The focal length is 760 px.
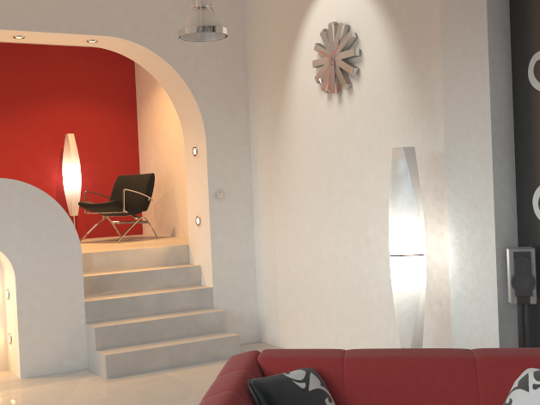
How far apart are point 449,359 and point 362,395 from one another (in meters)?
0.43

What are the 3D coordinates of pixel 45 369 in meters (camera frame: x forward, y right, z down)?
(6.59, -1.97, 1.46)

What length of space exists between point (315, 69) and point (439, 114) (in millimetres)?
1585

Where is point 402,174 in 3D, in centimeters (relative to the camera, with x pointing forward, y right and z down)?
(517, 89, -18)

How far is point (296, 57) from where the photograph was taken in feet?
22.7

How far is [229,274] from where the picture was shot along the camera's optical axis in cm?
756

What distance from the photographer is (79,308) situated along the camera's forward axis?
676cm

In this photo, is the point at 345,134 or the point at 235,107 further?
the point at 235,107

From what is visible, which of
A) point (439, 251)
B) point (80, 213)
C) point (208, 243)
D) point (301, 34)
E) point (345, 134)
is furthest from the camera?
point (80, 213)

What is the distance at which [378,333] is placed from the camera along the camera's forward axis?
241 inches

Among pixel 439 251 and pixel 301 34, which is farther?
pixel 301 34

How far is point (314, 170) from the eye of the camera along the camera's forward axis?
266 inches

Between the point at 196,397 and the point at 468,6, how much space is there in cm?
334

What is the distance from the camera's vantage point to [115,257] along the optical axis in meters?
7.46

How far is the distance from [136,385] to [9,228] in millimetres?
1742

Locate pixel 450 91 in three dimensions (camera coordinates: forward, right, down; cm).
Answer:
(506, 118, -73)

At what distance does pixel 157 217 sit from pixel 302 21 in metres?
3.90

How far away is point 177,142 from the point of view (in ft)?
30.1

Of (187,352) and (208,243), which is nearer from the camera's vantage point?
(187,352)

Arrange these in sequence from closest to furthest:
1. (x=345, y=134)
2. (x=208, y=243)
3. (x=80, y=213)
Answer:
(x=345, y=134) → (x=208, y=243) → (x=80, y=213)

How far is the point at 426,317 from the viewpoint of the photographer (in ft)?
18.5

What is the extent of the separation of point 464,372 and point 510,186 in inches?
69.2

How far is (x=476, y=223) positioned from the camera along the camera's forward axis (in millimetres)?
4920
